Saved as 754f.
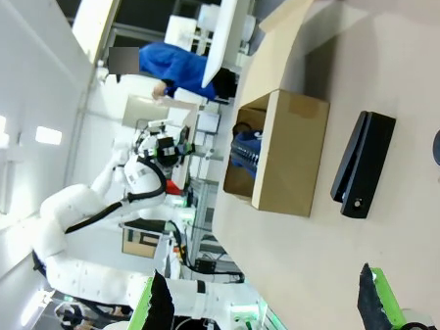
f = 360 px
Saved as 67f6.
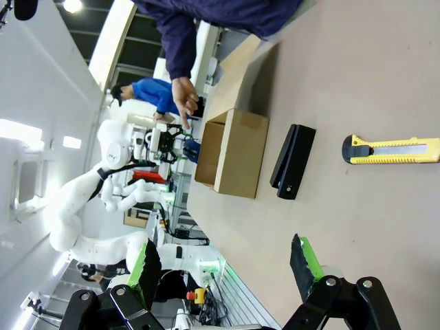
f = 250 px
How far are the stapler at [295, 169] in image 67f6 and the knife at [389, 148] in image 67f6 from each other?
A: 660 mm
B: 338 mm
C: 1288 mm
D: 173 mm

D: 173 mm

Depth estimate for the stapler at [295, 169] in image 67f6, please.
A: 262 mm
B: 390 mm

B: 390 mm

